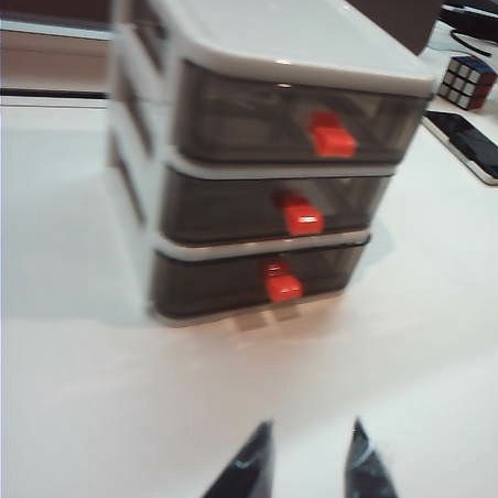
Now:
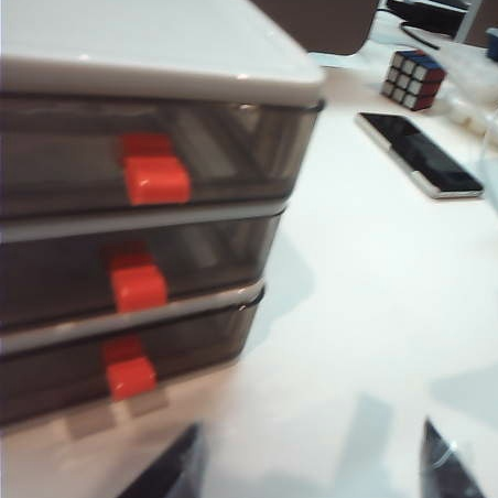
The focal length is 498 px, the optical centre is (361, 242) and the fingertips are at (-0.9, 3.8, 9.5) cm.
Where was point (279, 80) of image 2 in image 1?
[405, 78]
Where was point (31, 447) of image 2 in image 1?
[213, 333]
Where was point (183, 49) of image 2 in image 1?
[340, 55]
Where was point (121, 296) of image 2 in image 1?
[295, 224]
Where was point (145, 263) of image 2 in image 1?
[305, 203]
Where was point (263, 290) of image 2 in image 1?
[369, 237]
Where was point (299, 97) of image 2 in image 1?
[417, 90]
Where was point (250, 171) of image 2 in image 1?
[371, 143]
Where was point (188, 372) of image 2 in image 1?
[310, 296]
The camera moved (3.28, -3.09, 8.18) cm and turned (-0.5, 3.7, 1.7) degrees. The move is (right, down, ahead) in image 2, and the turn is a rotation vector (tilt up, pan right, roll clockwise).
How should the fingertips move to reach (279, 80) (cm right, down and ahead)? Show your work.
In image 1: (405, 78)
Lens distortion: small
Without the rotation = (405, 78) rotated by (0.5, -3.7, -1.7) degrees = (368, 73)
Disparity in x = 368 - 279 = 89 px
Pixels from centre = 368 - 361 = 7 px
Depth = (focal length · move right - pixels from centre · move ahead) / disparity = (498 · 3.28 - 7 · 8.18) / 89 = (1633.44 - 57.26) / 89 = 1576.18 / 89 = 17.7 cm
Right of the camera = (x - centre x) · depth / focal length = (279 - 361) · 17.7 / 498 = -2.9 cm
Down from the camera = (y - centre y) · depth / focal length = (80 - 242) · 17.7 / 498 = -5.8 cm
Offset = (right, down, depth) - fingertips = (-2.9, -5.8, 17.7) - (-0.9, 3.8, 9.5) = (-2.0, -9.6, 8.2) cm
Between the fingers? no
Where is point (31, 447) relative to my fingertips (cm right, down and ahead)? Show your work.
In image 1: (213, 333)
Lens distortion: small
Without the rotation = (213, 333) rotated by (0.5, -3.7, -1.7) degrees = (180, 335)
Disparity in x = 180 - 31 = 149 px
Pixels from centre = 180 - 361 = -181 px
Depth = (focal length · move right - pixels from centre · move ahead) / disparity = (498 · 3.28 - (-181) · 8.18) / 149 = (1633.44 - (-1480.58)) / 149 = 3114.02 / 149 = 20.9 cm
Right of the camera = (x - centre x) · depth / focal length = (31 - 361) · 20.9 / 498 = -13.8 cm
Down from the camera = (y - centre y) · depth / focal length = (447 - 242) · 20.9 / 498 = 8.6 cm
Offset = (right, down, depth) - fingertips = (-13.8, 8.6, 20.9) - (-0.9, 3.8, 9.5) = (-12.9, 4.8, 11.4) cm
Between the fingers? no
